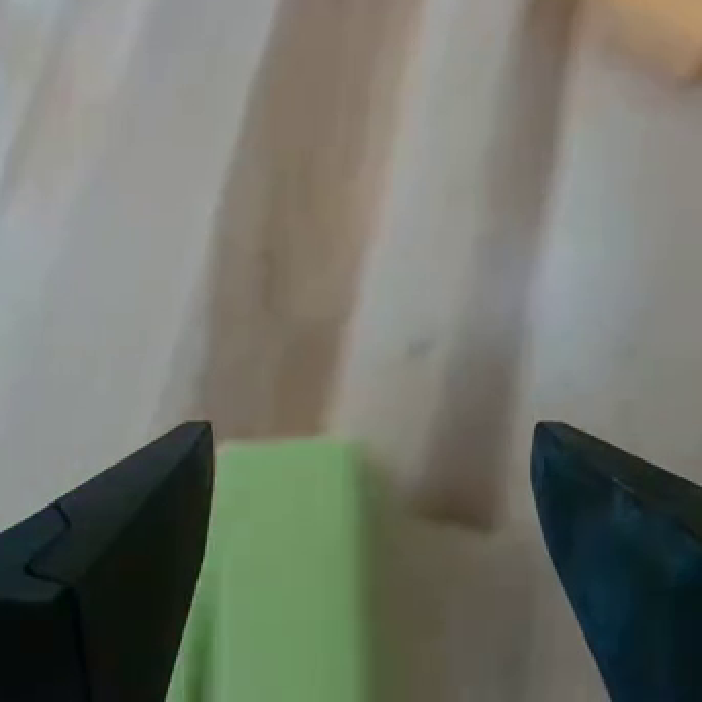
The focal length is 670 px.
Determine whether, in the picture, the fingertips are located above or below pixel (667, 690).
Above.
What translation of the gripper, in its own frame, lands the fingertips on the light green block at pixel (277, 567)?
0.020m left, then 0.046m down, then 0.029m forward.
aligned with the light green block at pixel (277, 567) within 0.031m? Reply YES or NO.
NO.
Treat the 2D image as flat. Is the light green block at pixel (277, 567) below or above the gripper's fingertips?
Below.
